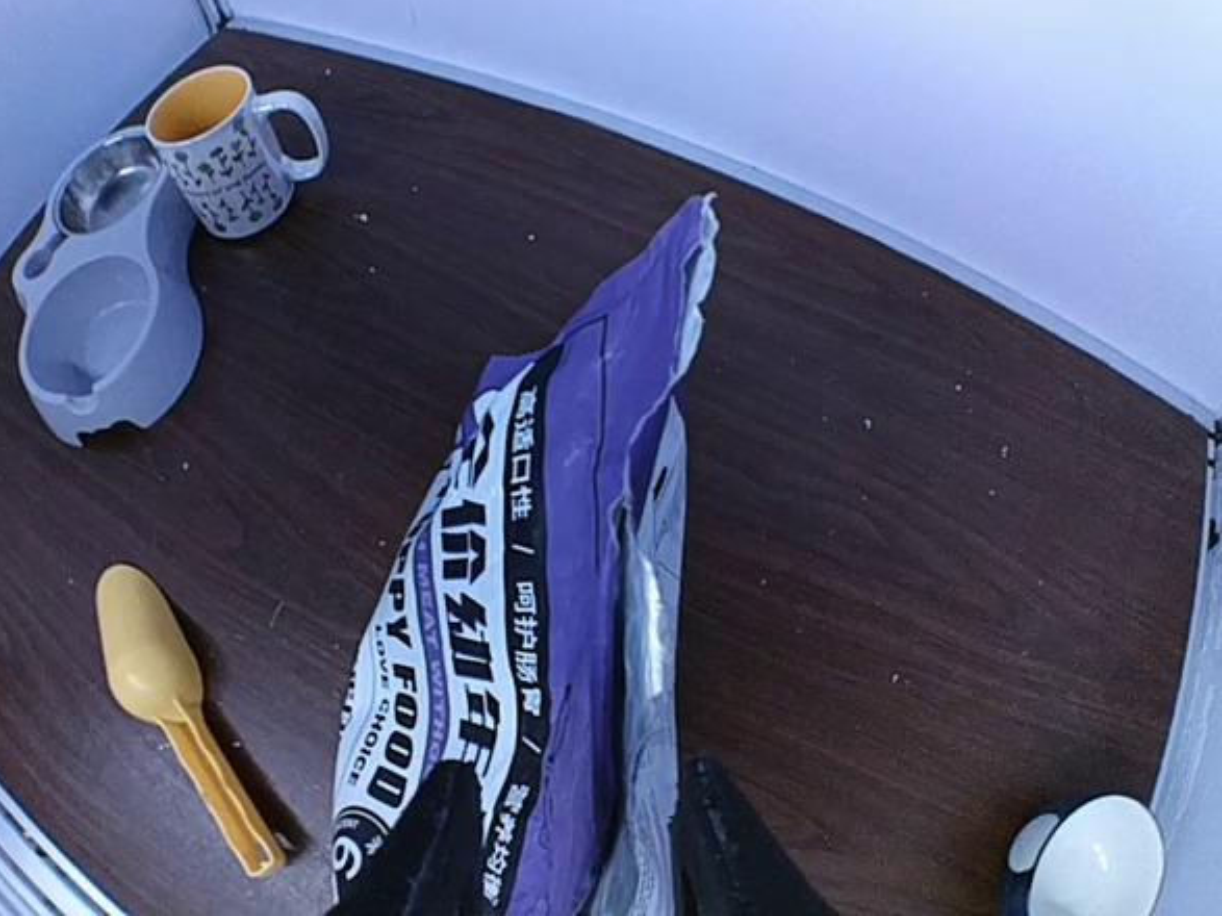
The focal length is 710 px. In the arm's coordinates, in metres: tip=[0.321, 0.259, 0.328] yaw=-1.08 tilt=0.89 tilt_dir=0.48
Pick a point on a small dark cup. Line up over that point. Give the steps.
Small dark cup: at (1089, 858)
Going straight down, the gripper lands at: (578, 775)
Offset right in the picture ~ 0.308 m
Offset up in the picture ~ -0.109 m
Picture right, in the arm's axes = (cos(yaw), sin(yaw)) = (cos(-1.08), sin(-1.08)) = (0.471, -0.882)
Picture up, in the arm's axes = (-sin(yaw), cos(yaw)) = (0.882, 0.471)
Move = offset right * picture right + offset up * picture up = 0.308 * (0.471, -0.882) + (-0.109) * (0.882, 0.471) = (0.049, -0.323) m
Target = tip + move = (0.321, 0.259) + (0.049, -0.323) = (0.370, -0.064) m
Length of the move = sqrt(0.049**2 + (-0.323)**2) = 0.327 m
Lined up to begin with (within 0.02 m)? 0.327 >= 0.02, so no
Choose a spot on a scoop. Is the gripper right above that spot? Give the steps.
Scoop: at (155, 681)
Going straight down, the gripper lands at: (578, 775)
Offset right in the picture ~ -0.254 m
Offset up in the picture ~ 0.028 m
Picture right, in the arm's axes = (cos(yaw), sin(yaw)) = (cos(-1.08), sin(-1.08)) = (0.471, -0.882)
Picture up, in the arm's axes = (-sin(yaw), cos(yaw)) = (0.882, 0.471)
Move = offset right * picture right + offset up * picture up = -0.254 * (0.471, -0.882) + 0.028 * (0.882, 0.471) = (-0.095, 0.237) m
Target = tip + move = (0.321, 0.259) + (-0.095, 0.237) = (0.226, 0.496) m
Length of the move = sqrt((-0.095)**2 + 0.237**2) = 0.255 m
Lined up (within 0.02 m)? 0.255 >= 0.02, so no
